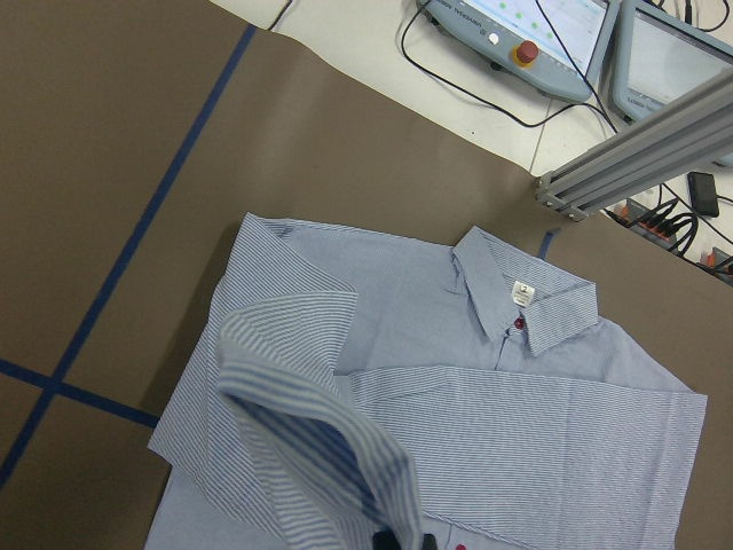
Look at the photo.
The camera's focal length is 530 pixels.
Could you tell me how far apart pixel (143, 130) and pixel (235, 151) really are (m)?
Approximately 0.085 meters.
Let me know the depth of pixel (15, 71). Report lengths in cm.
Approximately 47.2 centimeters.
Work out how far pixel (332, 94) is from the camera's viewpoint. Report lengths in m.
Approximately 0.569 meters.
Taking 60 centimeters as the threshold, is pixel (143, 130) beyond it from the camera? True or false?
False.
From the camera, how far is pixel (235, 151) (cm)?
Approximately 52.2 centimeters.
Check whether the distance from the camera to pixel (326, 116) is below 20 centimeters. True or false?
False.
